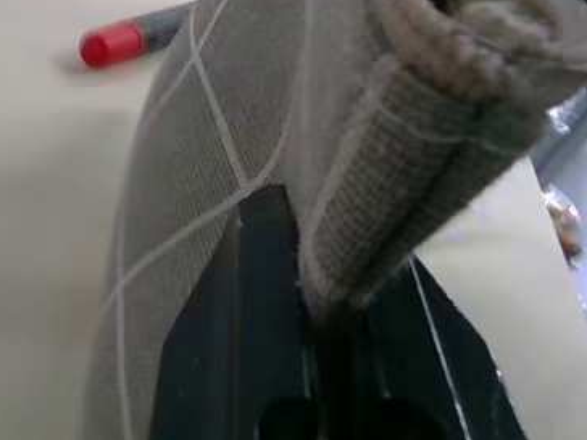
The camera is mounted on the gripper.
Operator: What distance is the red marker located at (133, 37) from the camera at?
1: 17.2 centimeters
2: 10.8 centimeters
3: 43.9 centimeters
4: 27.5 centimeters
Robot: 4
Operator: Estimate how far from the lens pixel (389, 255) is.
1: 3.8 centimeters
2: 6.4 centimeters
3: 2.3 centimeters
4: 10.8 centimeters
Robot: 2
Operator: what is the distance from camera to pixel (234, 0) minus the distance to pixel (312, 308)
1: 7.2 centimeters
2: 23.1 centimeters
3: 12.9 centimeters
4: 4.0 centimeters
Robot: 1
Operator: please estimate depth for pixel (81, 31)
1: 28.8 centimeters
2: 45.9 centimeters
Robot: 1
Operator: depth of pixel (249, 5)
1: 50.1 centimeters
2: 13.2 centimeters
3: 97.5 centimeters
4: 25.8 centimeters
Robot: 2
